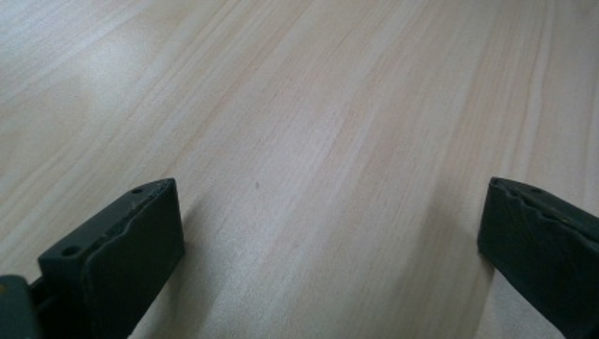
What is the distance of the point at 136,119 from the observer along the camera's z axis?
119 millimetres

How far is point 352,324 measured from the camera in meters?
0.088

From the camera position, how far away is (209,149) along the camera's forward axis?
11.3 centimetres

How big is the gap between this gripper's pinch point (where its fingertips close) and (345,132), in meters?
0.023

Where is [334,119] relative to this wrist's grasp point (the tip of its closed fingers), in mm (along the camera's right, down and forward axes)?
(4, -27, 5)

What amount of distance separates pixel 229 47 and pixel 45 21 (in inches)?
3.49

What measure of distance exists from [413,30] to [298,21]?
53 millimetres

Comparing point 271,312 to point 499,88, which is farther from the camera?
point 499,88

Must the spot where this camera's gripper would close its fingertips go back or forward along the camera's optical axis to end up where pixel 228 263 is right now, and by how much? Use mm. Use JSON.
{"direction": "back", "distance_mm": 19}

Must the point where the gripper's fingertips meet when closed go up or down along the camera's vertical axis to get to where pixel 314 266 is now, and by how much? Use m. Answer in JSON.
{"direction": "down", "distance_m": 0.022}

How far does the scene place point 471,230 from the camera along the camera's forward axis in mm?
100

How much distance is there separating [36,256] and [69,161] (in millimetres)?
34

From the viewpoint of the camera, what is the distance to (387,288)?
92 millimetres

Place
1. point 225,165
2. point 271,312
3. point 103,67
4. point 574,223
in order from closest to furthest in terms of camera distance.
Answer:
point 574,223, point 271,312, point 225,165, point 103,67

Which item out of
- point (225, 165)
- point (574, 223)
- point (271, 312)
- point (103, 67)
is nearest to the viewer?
point (574, 223)

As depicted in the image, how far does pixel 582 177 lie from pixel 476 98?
0.046m

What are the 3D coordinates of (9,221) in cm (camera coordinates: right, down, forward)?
(-9.5, 1.7, 10.0)

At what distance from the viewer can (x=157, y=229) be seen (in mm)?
74

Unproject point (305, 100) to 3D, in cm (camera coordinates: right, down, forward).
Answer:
(0.2, -2.7, 12.3)

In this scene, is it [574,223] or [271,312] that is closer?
[574,223]

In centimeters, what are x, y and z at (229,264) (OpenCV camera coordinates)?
(-2.2, 2.9, 9.5)

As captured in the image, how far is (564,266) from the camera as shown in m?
0.061

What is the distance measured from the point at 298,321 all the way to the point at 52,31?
0.163m

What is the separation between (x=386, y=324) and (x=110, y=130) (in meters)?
0.117

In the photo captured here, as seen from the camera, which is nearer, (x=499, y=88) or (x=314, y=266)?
(x=314, y=266)

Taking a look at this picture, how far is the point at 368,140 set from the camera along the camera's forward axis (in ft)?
0.377

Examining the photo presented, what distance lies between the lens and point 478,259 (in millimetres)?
96
